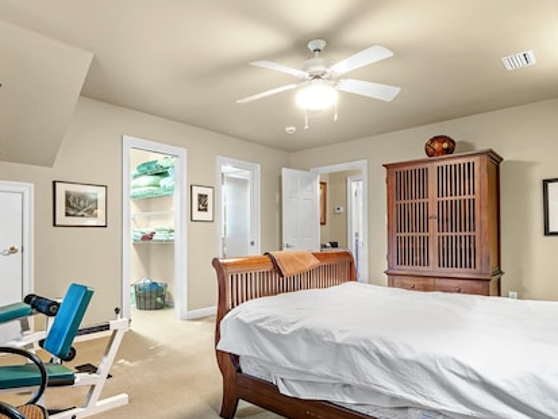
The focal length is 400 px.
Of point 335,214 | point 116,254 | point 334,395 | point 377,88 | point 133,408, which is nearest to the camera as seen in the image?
point 334,395

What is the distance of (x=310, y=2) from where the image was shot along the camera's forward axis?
8.61 feet

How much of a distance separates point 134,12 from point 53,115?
1514 millimetres

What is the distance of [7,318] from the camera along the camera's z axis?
8.52 feet

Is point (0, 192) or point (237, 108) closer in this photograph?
point (0, 192)

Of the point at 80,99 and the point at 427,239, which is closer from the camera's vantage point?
the point at 80,99

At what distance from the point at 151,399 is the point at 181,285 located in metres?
2.56

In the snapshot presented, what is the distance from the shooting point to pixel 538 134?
5.04 m

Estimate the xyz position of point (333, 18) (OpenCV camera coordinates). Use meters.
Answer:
(0.35, -1.31, 2.84)

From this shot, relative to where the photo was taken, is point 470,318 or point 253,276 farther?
point 253,276

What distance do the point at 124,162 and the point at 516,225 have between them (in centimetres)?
462

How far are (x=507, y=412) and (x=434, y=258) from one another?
3587mm

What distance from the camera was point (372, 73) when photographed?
3875 millimetres

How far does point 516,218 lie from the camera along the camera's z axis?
16.9 ft

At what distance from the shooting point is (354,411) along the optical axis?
201 cm

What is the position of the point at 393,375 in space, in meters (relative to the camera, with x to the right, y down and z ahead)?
(0.47, 0.70, 1.80)

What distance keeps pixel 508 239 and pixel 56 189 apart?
5150mm

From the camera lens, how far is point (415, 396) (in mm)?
1749

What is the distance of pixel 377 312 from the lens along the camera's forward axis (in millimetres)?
2371

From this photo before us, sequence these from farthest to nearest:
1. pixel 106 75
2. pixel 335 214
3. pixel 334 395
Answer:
pixel 335 214 → pixel 106 75 → pixel 334 395

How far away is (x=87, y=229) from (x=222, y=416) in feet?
8.74

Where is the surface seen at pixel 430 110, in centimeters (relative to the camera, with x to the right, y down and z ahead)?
(175, -118, 511)

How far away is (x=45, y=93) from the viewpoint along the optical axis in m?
3.32
